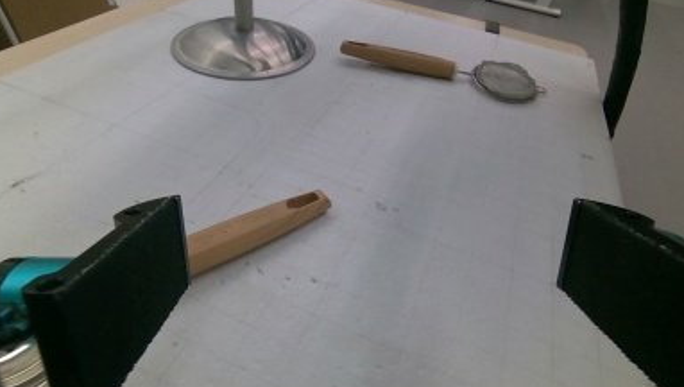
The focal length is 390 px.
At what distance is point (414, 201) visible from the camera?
0.27 m

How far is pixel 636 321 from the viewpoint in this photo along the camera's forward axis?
63 mm

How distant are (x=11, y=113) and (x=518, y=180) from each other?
0.39 m

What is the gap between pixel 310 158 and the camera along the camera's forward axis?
0.959 ft

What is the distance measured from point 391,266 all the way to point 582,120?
0.922ft

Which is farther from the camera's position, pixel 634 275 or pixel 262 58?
pixel 262 58

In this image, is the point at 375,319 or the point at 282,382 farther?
the point at 375,319

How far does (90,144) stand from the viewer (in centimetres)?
27.6

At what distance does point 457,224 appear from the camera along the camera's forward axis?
0.853 feet

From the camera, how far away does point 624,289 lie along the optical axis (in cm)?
6.6

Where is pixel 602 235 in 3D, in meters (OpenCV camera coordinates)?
(0.048, 0.008, 0.071)

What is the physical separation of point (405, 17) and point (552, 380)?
47.7cm

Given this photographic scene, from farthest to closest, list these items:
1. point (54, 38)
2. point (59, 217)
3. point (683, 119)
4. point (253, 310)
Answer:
point (683, 119), point (54, 38), point (59, 217), point (253, 310)

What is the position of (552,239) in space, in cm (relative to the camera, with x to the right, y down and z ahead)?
(14.0, 3.1, 26.1)

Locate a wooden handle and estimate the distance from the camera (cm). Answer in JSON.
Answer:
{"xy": [256, 230], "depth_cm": 21.8}

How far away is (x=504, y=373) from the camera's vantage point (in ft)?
0.63

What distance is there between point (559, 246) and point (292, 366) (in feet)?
0.62

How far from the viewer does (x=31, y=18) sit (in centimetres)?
127.4
